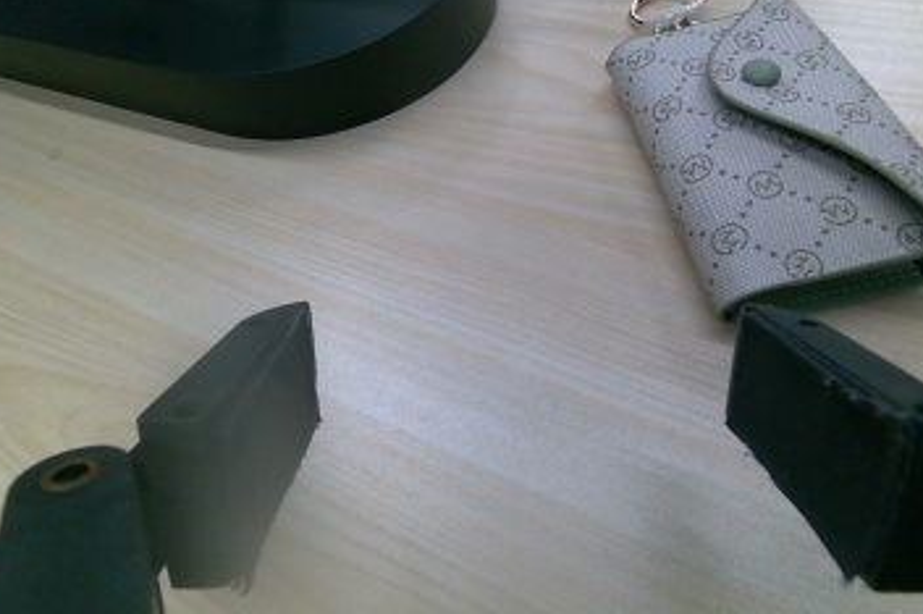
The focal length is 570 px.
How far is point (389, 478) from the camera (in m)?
0.142
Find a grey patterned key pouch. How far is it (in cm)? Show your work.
Pixel: (824, 216)
Opposite edges: (672, 209), (891, 112)
Size in pixels = √((891 - 672)² + (209 - 112)²) = 240 px
True size ≈ 6.1 cm
Depth = focal length × true size / size in pixels = 570 × 6.1 / 240 = 14.5 cm
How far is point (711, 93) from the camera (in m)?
0.165
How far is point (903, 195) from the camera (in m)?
0.138
